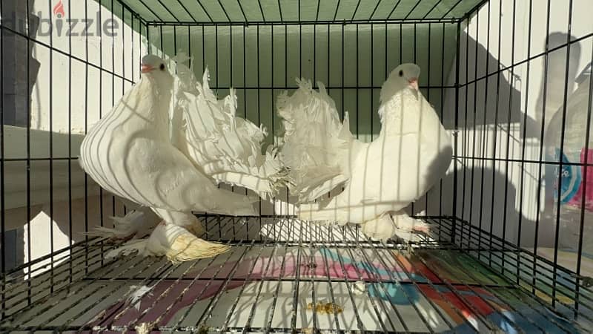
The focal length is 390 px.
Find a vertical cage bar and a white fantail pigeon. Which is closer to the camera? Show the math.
Vertical cage bar: pixel (455, 129), depth ≈ 71.6 cm
White fantail pigeon: pixel (156, 169), depth ≈ 53.6 cm
Compare the depths: 53.6 < 71.6
Closer to the camera: white fantail pigeon
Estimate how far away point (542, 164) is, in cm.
61.1
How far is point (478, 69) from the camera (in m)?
0.710
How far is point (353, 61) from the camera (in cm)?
79.3
